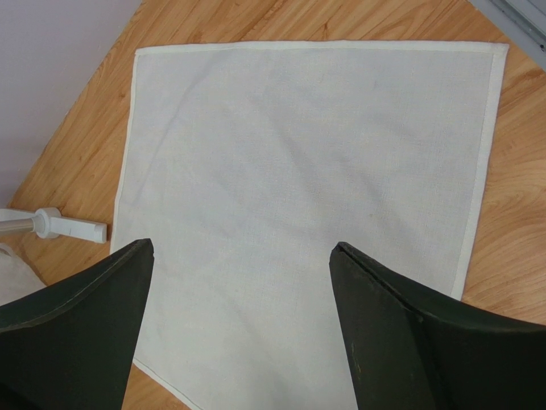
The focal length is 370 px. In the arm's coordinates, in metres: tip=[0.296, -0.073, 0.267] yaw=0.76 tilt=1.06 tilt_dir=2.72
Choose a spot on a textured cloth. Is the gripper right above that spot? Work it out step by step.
Textured cloth: at (310, 144)
Going straight down, the gripper lands at: (388, 232)
Offset right in the picture: about -0.079 m
Offset up in the picture: about 0.097 m
Picture right, in the arm's axes = (cos(yaw), sin(yaw)) = (cos(0.76), sin(0.76)) = (0.725, 0.689)
Picture up, in the arm's axes = (-sin(yaw), cos(yaw)) = (-0.689, 0.725)
Move = offset right * picture right + offset up * picture up = -0.079 * (0.725, 0.689) + 0.097 * (-0.689, 0.725) = (-0.124, 0.016) m
New position = tip + move = (0.296, -0.073) + (-0.124, 0.016) = (0.172, -0.057) m
Distance to move = sqrt((-0.124)^2 + 0.016^2) = 0.125 m
Lined up (within 0.02 m)? 0.125 >= 0.02, so no
